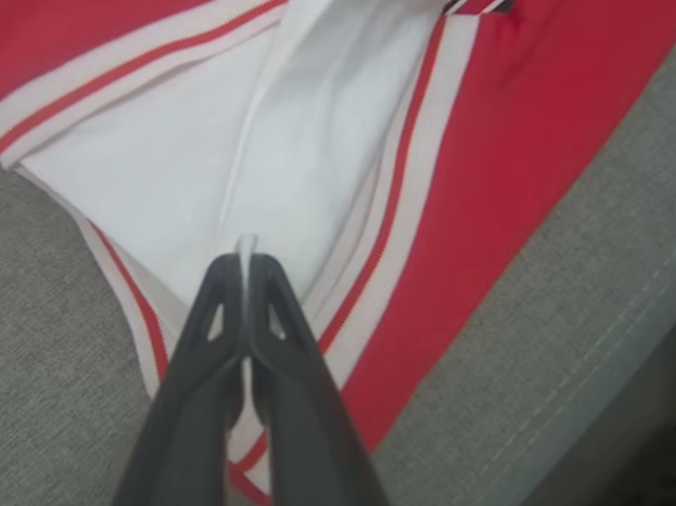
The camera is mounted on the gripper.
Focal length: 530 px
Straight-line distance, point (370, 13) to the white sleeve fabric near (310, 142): 1.7 inches.
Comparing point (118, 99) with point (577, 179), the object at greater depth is point (577, 179).
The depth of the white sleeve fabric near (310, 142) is 5.6 inches.
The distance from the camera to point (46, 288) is 6.3 inches.
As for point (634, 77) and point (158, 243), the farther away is point (634, 77).
